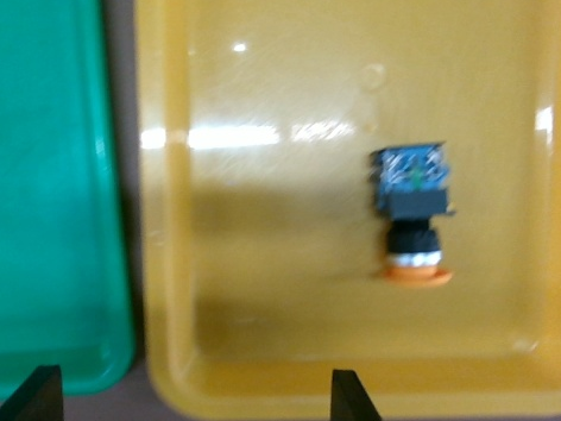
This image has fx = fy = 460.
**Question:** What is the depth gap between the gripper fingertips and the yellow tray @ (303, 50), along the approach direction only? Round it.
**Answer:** 12 cm

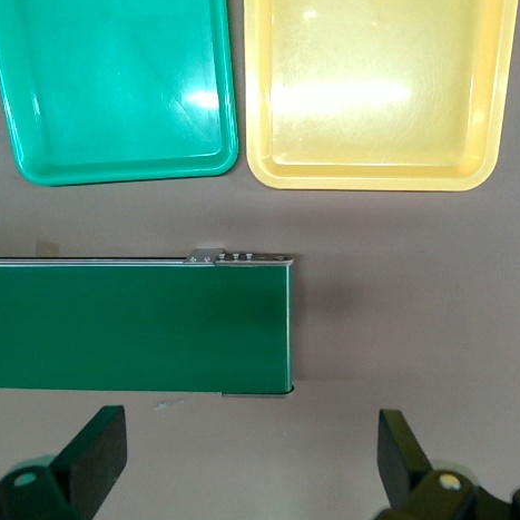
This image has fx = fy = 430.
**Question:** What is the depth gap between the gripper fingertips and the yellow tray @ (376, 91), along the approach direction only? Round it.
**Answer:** 32 cm

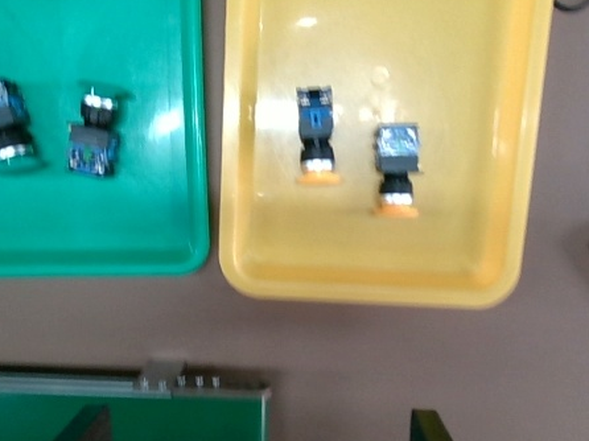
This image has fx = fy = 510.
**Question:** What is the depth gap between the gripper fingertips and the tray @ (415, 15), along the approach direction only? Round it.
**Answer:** 30 cm

